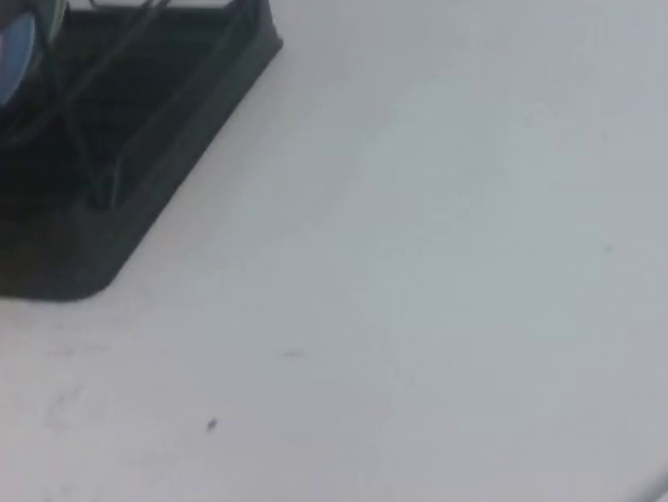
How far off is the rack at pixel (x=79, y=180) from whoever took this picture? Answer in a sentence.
It's about 436 mm away.
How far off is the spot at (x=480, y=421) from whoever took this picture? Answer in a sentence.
It's about 333 mm away.
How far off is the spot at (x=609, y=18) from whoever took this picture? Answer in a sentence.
It's about 624 mm away.
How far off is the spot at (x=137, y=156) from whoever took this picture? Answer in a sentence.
It's about 473 mm away.
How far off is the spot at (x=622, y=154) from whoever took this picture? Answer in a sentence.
It's about 479 mm away.
